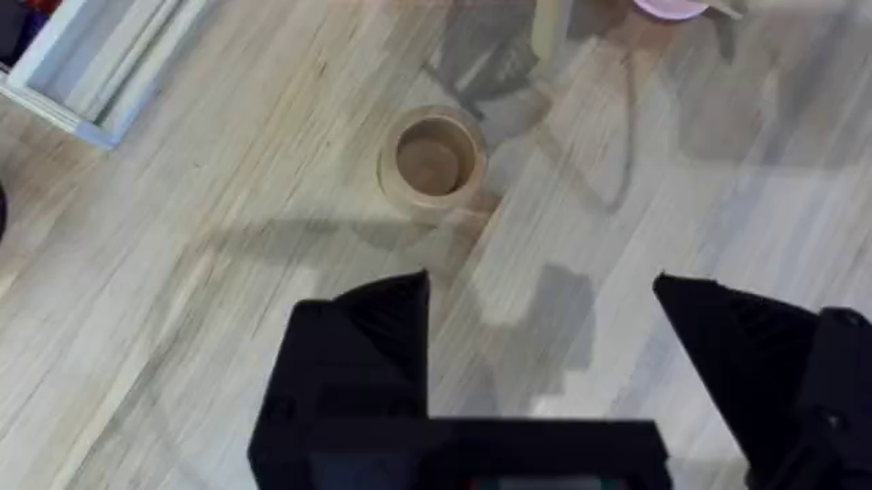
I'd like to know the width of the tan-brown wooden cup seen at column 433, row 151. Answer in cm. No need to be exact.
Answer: 6 centimeters.
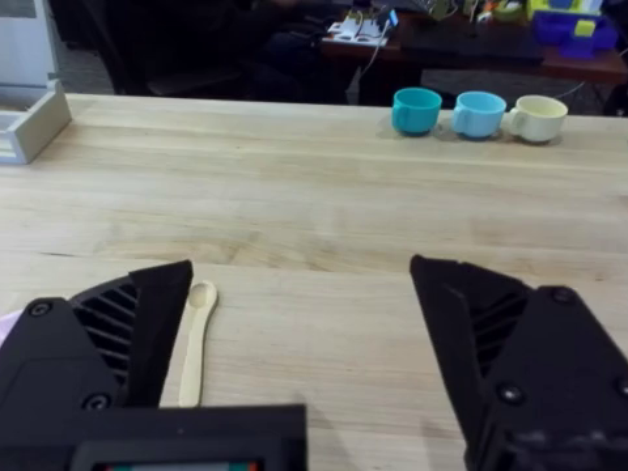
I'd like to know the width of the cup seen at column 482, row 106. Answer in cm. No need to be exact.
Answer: 5 centimeters.
